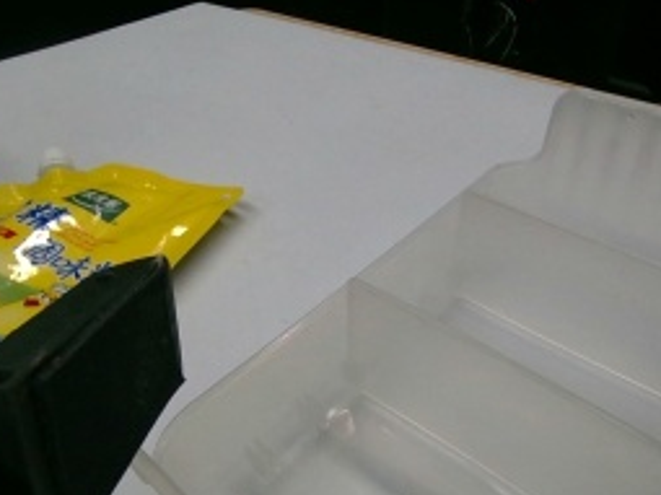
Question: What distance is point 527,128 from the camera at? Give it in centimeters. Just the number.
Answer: 41.0

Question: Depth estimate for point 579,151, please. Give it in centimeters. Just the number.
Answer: 24.7

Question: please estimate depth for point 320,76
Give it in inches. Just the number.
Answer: 20.2

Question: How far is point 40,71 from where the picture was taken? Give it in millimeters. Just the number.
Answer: 562

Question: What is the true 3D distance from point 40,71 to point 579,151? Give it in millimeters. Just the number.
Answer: 513

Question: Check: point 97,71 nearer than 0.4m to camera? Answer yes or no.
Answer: No.

